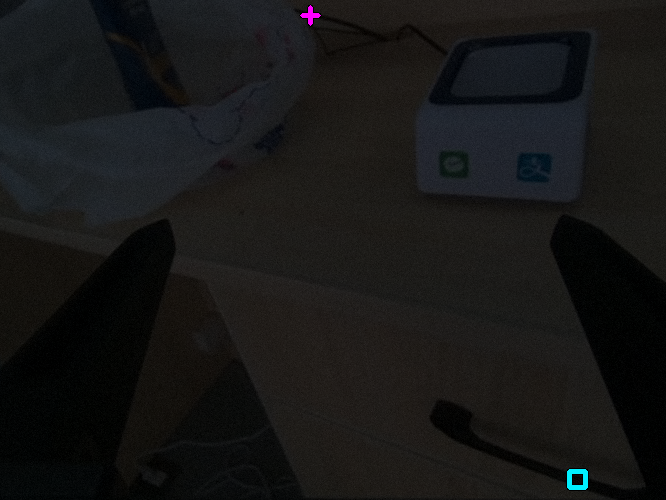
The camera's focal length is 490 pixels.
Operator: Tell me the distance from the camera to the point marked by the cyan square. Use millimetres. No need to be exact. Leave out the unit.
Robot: 258
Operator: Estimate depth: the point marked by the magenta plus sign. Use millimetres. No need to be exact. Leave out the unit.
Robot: 686
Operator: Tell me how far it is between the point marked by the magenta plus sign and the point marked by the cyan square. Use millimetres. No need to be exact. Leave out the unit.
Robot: 634
